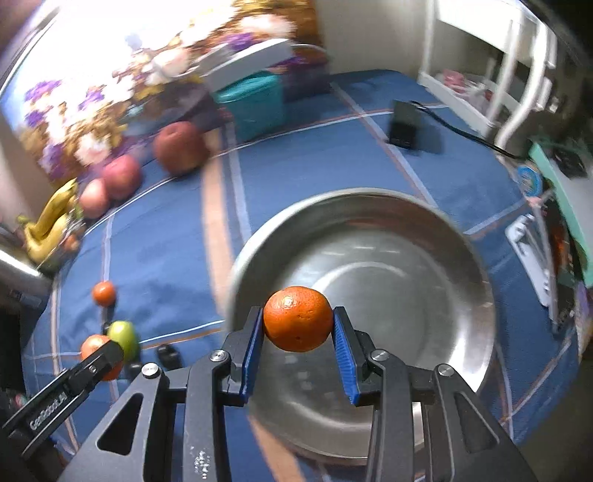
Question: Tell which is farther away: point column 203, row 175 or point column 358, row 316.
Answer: point column 203, row 175

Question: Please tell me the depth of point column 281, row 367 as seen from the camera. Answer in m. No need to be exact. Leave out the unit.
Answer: 0.18

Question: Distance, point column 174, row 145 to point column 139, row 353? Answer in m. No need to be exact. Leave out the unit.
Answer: 0.26

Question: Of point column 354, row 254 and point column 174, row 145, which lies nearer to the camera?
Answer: point column 354, row 254

